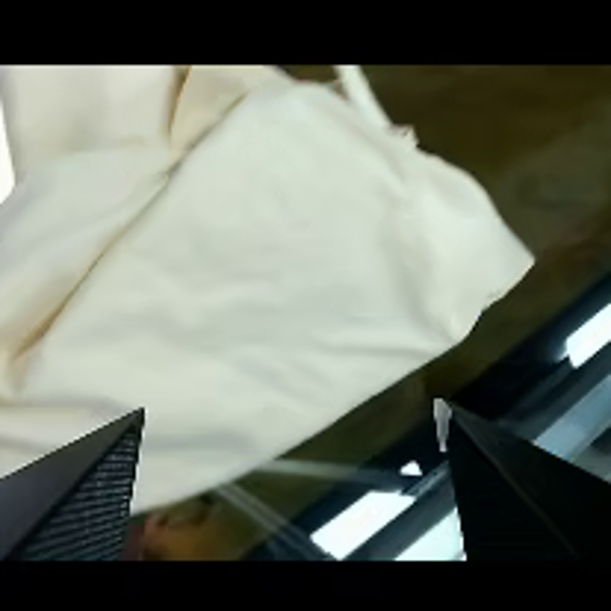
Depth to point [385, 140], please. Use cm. 43.9
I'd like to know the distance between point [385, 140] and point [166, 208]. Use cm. 14.8
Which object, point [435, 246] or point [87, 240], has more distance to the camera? point [435, 246]
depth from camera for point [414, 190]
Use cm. 45.0
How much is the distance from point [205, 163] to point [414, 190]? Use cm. 14.2
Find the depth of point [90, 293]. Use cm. 35.3
